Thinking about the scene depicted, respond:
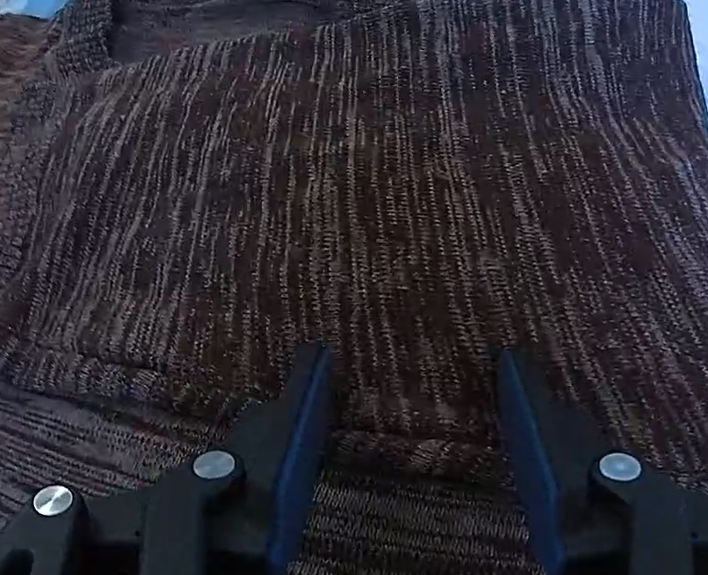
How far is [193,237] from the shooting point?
0.144 meters

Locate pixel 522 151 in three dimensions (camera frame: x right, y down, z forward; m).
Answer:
(0.047, -0.038, 0.146)

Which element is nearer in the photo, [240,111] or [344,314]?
[344,314]

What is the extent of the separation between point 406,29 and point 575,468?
155mm

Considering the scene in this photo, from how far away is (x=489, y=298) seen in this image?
0.124 m

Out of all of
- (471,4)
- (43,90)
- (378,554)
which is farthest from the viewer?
(43,90)

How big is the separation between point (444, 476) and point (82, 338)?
95mm

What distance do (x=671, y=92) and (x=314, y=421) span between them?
0.496 feet

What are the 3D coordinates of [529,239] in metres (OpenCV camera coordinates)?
(0.043, -0.011, 0.131)

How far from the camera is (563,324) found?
0.118 m

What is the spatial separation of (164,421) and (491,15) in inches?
6.31

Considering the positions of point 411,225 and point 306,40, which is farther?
point 306,40

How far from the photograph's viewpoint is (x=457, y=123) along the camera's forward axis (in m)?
0.156

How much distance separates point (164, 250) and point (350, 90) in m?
0.078

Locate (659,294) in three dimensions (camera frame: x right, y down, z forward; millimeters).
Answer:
(72, 3, 117)

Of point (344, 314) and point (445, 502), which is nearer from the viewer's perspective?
point (445, 502)

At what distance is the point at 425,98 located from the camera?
0.163 m

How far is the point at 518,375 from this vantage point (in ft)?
0.330

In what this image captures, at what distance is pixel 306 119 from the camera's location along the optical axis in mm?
163

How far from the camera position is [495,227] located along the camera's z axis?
13.4 centimetres

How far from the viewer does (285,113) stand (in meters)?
0.166

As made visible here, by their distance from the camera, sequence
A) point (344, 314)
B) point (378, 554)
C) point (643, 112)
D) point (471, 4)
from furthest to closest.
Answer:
point (471, 4)
point (643, 112)
point (344, 314)
point (378, 554)
